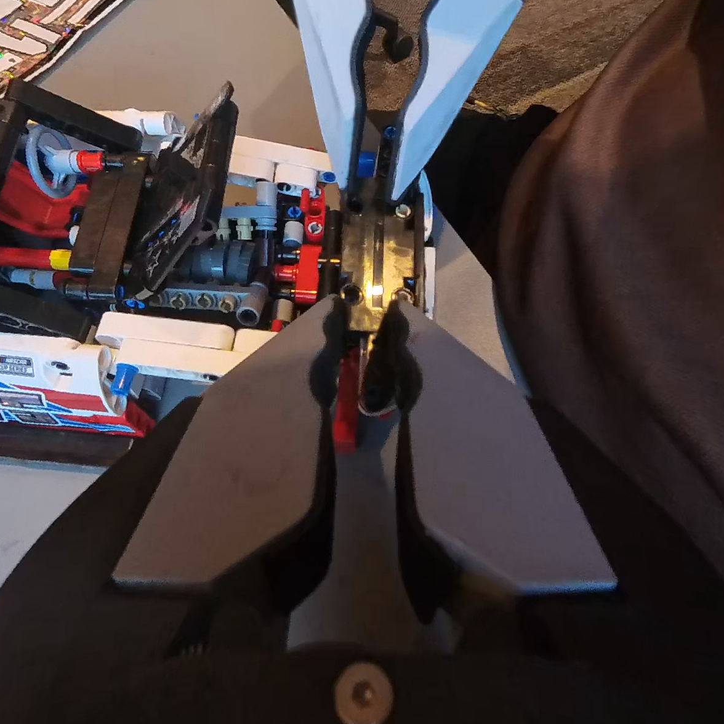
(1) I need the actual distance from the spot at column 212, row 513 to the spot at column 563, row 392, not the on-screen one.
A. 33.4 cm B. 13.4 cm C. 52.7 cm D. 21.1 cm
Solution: B. 13.4 cm
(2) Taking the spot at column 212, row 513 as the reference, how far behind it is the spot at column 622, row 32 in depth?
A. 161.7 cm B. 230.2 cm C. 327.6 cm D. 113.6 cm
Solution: D. 113.6 cm
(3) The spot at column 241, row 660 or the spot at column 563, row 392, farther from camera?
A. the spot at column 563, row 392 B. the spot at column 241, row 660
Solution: A. the spot at column 563, row 392
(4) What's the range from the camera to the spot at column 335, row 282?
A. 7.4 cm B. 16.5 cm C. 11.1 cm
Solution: B. 16.5 cm
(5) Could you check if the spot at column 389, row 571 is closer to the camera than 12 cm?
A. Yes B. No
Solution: B. No
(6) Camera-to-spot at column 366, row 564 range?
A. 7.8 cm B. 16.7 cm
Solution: B. 16.7 cm
